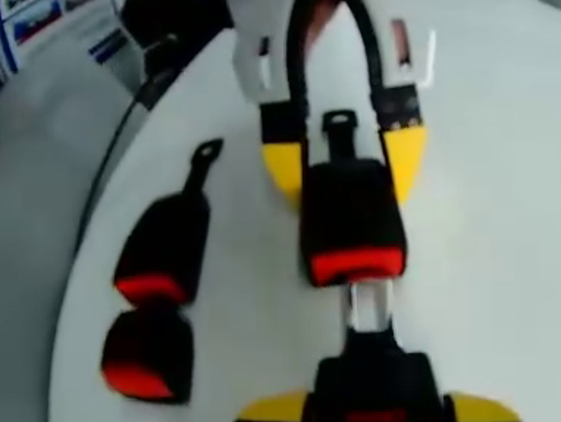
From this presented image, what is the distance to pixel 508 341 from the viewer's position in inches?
4.26

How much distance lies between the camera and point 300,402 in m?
0.089

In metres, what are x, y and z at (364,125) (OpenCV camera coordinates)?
(0.065, -0.071, 0.241)

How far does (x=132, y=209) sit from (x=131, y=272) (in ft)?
0.360

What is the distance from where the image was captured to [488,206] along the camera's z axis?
0.162 meters

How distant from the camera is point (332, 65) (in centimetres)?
33.9

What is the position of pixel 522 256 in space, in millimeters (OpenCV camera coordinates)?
(134, 21, 134)

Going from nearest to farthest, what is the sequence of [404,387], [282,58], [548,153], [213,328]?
[404,387] → [282,58] → [213,328] → [548,153]

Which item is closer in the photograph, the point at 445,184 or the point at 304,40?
the point at 304,40

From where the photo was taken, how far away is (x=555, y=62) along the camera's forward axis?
30.5 cm

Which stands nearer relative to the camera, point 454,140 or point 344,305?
point 344,305

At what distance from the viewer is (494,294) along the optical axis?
0.126 m

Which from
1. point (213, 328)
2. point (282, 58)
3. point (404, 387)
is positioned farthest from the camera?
point (213, 328)

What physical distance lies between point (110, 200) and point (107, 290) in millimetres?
105

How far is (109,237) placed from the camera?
236 millimetres

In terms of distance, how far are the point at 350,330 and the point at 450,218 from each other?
9.3 cm

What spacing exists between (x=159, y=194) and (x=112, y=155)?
0.468 ft

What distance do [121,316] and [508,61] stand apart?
0.492 m

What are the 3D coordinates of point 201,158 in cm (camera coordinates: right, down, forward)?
(-6.7, -4.5, 25.5)

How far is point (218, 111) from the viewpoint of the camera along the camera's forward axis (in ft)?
1.055

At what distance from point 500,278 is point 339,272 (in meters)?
0.087

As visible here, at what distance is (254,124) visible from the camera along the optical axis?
28.0 centimetres

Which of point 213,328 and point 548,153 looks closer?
point 213,328
